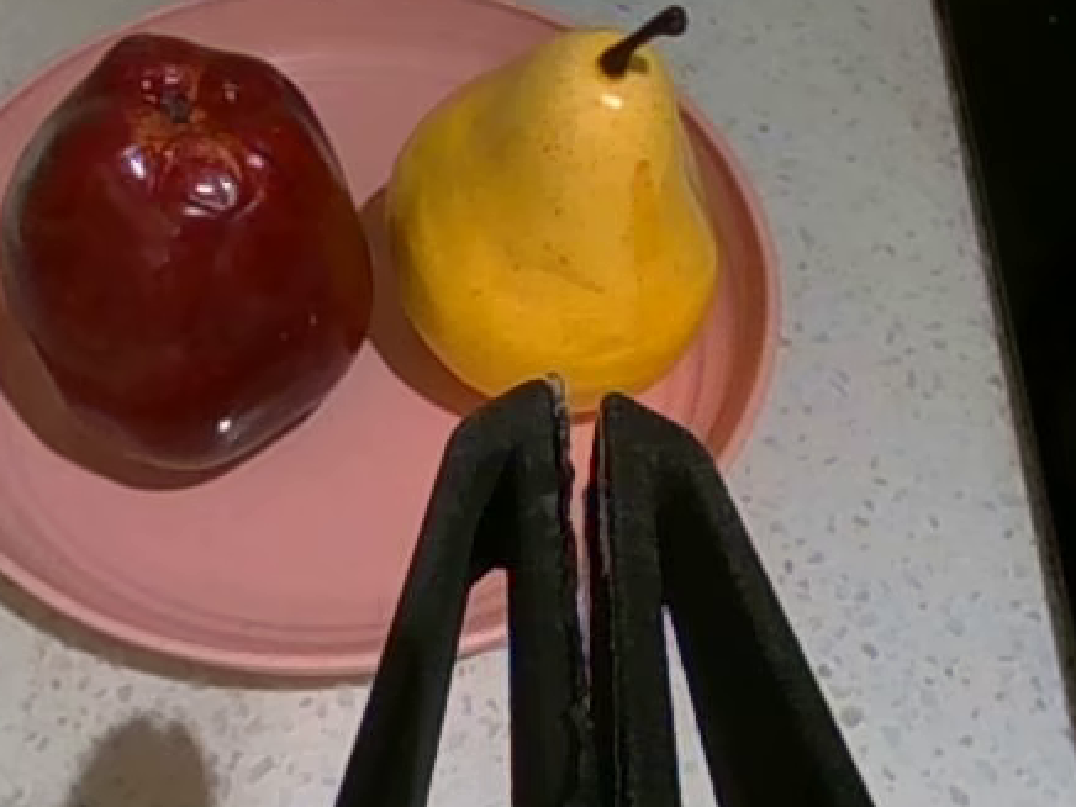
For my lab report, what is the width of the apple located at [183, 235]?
7.0 cm.

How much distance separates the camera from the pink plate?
35.2 cm.

